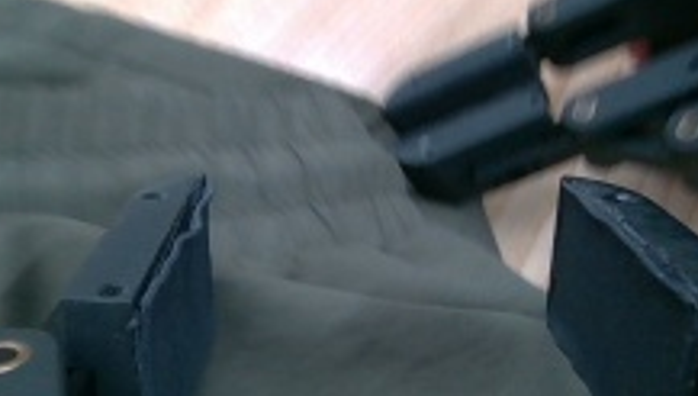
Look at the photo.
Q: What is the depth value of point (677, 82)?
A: About 145 millimeters.
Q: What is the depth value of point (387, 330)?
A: About 166 millimeters.
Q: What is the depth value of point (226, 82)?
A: About 195 millimeters.
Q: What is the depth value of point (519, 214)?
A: About 199 millimeters.
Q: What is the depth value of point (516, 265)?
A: About 191 millimeters.
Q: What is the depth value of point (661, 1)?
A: About 170 millimeters.
